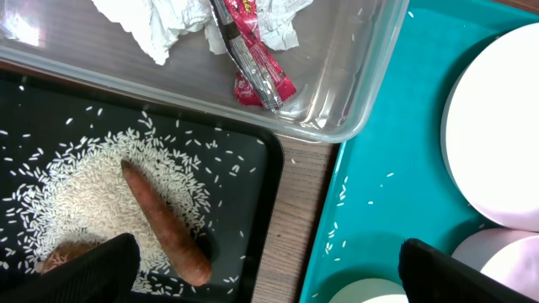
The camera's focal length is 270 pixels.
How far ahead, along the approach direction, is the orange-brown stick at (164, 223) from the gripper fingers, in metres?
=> 0.109 m
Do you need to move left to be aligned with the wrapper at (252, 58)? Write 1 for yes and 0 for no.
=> 1
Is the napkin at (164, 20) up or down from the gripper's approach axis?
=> up
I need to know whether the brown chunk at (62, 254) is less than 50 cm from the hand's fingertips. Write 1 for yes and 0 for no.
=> 1
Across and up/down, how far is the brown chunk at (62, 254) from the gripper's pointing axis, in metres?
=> 0.180 m to the left; 0.111 m down
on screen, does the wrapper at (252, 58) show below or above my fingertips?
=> above
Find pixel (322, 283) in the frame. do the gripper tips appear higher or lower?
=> higher
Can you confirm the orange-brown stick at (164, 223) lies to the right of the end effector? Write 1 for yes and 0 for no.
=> 0
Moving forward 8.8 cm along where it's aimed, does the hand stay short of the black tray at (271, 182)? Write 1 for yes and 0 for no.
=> 1
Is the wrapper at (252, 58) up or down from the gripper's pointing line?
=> up
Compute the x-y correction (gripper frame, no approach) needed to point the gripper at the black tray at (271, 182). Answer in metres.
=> 0.001 m to the right; 0.064 m down
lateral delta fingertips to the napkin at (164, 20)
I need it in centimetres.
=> 7.5 cm to the left
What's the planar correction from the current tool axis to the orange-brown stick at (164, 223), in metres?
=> 0.089 m to the left; 0.083 m down
